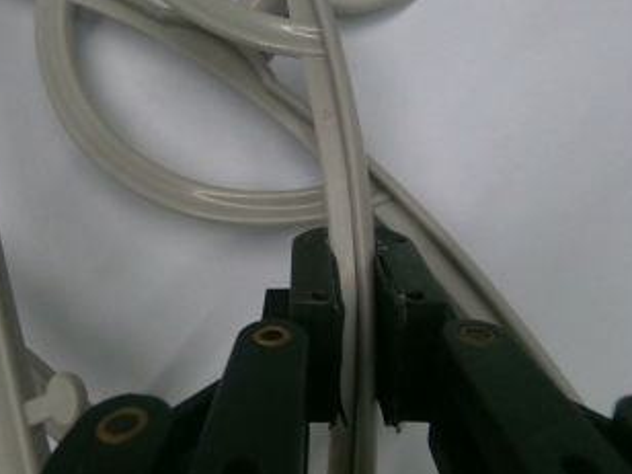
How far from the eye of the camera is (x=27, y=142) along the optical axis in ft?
0.440

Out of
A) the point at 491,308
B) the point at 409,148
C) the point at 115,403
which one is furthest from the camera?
the point at 409,148

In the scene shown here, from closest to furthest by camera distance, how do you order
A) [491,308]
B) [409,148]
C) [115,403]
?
[115,403] → [491,308] → [409,148]

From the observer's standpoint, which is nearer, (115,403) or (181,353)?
(115,403)

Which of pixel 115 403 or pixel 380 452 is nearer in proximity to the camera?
pixel 115 403

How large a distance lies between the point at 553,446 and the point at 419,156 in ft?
0.294

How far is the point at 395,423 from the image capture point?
80 mm

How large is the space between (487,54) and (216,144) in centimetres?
8.3

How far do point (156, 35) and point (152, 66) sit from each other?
0.40 inches

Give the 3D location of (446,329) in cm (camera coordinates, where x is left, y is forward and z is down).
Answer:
(-2.1, 7.3, 1.5)

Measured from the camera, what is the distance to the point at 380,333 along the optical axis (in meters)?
0.085

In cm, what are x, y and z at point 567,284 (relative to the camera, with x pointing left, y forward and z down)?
(-6.7, 12.0, 1.3)

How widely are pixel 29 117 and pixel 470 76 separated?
0.134 meters

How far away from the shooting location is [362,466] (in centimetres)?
8.3

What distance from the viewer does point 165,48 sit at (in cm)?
13.6

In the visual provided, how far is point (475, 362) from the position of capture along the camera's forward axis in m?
0.066

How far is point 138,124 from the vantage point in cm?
13.3

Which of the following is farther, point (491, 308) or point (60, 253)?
point (60, 253)

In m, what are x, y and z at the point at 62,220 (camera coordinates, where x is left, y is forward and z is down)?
(0.075, 0.130, -0.005)

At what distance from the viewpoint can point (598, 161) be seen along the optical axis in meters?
0.124

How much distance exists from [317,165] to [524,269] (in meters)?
0.063

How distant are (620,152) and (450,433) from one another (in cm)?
9.9

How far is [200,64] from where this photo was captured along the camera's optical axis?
13.2 cm
